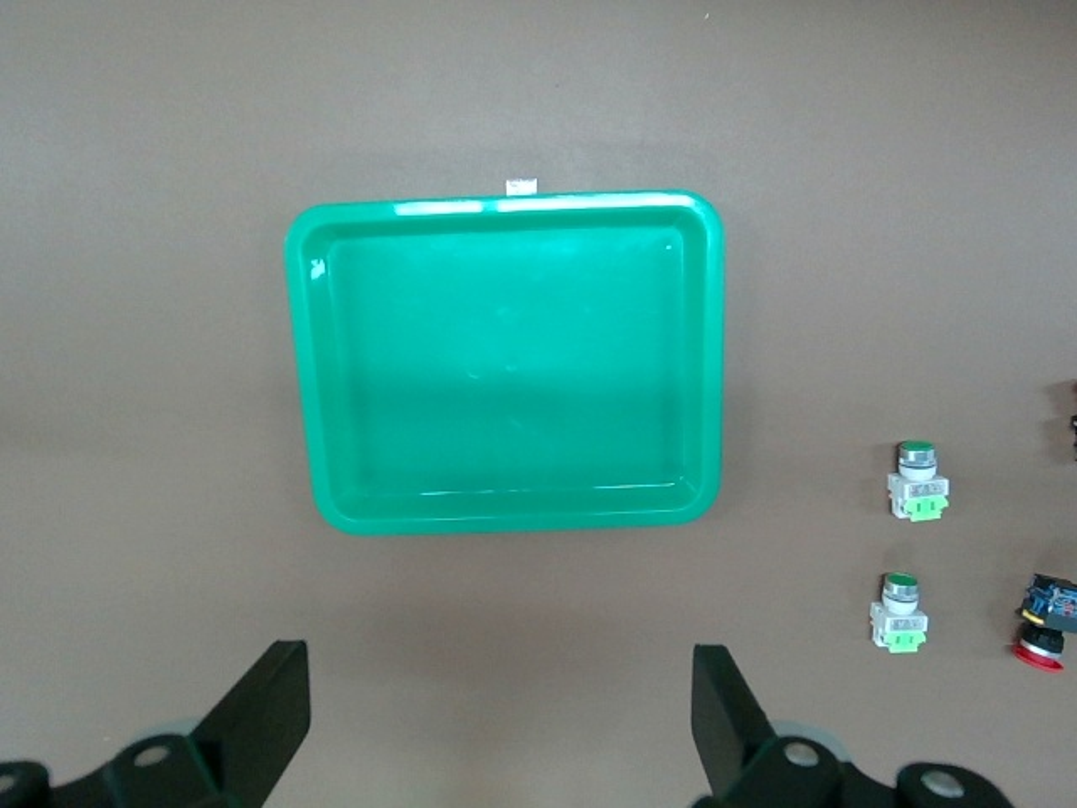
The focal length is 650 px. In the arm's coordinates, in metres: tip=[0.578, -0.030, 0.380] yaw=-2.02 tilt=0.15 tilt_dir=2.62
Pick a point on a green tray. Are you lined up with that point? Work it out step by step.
Green tray: at (510, 354)
Going straight down, the gripper lands at: (535, 374)
Offset right in the image ≈ -0.020 m
Offset up in the image ≈ 0.017 m
Image right, in the arm's axes = (cos(yaw), sin(yaw)) = (cos(-2.02), sin(-2.02)) = (-0.434, -0.901)
Image up, in the arm's axes = (-sin(yaw), cos(yaw)) = (0.901, -0.434)
Move = offset right · image right + offset up · image up = -0.020 · (-0.434, -0.901) + 0.017 · (0.901, -0.434) = (0.024, 0.011) m
New position = tip + move = (0.578, -0.030) + (0.024, 0.011) = (0.602, -0.019) m
Length of the move = √(0.024² + 0.011²) = 0.026 m
Lined up (within 0.02 m)? 0.026 ≥ 0.02, so no
